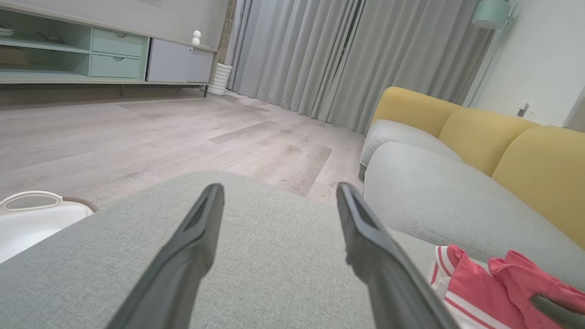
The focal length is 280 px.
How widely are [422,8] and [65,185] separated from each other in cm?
375.9

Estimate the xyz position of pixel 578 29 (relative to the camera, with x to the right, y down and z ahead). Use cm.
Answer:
(178.6, -84.6, 176.4)

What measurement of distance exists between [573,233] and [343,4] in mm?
3339

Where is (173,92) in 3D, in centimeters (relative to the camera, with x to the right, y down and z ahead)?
(-117.6, -70.8, 274.2)

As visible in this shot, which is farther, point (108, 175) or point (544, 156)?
point (544, 156)

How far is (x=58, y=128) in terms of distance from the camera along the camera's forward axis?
1.289 metres

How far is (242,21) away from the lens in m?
3.736

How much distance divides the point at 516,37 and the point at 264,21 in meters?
2.723

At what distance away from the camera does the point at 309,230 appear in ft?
1.276

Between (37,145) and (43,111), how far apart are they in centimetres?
48.0

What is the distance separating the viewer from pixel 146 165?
1219 mm

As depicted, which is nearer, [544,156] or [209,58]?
[544,156]

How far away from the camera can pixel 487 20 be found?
107.48 inches

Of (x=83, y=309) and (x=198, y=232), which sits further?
(x=83, y=309)

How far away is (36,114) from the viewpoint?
1.356 m

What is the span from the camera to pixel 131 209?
0.341 m

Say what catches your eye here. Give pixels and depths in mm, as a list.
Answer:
- TV cabinet (70,52): 1602 mm
- garment (487,295): 260 mm

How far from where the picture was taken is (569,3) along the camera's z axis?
194.9 centimetres
